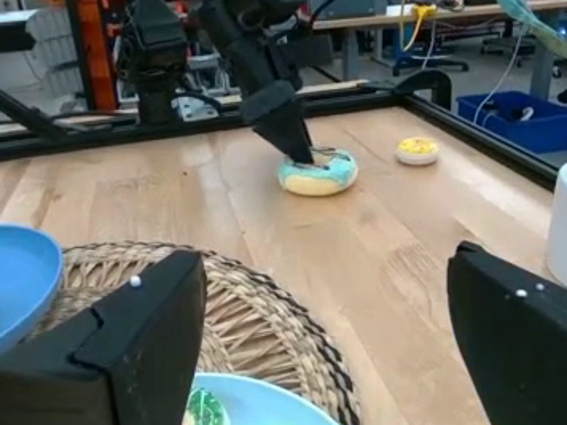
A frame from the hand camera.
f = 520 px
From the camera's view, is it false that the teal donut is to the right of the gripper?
no
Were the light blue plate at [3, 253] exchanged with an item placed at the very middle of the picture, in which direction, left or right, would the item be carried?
left
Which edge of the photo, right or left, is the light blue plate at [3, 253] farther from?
right
